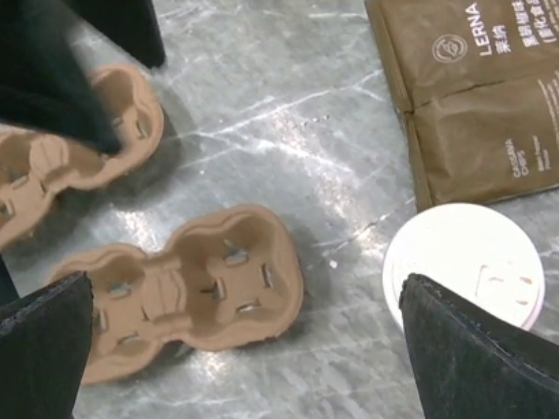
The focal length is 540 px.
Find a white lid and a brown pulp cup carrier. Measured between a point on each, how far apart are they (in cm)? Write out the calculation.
White lid: at (464, 245), depth ~ 30.7 cm
Brown pulp cup carrier: at (223, 286), depth ~ 45.0 cm
Difference across the image ~ 15.4 cm
Depth difference = 45.0 - 30.7 = 14.3 cm
Distance = sqrt(difference across the image**2 + depth difference**2) = sqrt(15.4**2 + 14.3**2) = 21.0 cm
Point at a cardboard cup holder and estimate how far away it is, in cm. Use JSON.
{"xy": [2, 184], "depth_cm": 51.9}
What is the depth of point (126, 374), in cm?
42.0
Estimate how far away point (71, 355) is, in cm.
13.3
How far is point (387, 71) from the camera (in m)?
0.450
